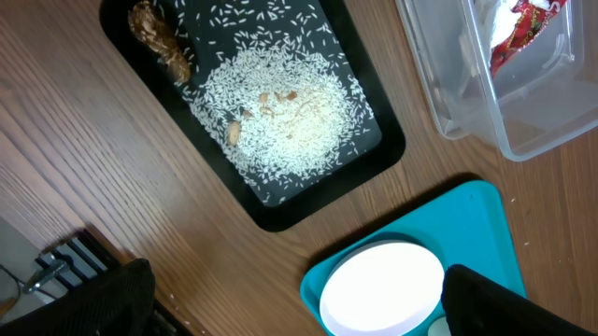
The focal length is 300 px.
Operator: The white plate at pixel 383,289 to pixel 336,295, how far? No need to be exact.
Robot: 74 millimeters.
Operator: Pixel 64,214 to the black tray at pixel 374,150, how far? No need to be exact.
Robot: 356 millimeters.
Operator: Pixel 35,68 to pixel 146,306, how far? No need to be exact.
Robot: 299 millimeters.
